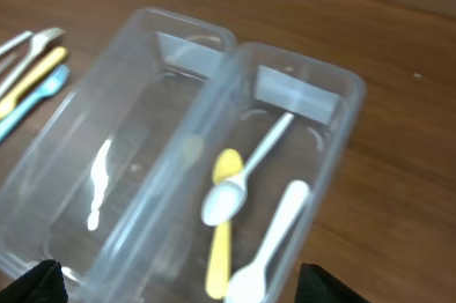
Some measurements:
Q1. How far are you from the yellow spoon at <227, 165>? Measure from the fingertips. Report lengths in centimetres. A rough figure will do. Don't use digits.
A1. Thirty-three centimetres.

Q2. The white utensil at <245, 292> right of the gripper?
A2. Yes.

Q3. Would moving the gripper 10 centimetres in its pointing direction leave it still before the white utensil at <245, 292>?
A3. Yes.

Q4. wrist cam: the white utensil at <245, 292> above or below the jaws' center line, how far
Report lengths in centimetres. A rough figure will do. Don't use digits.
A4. Twenty-two centimetres down.

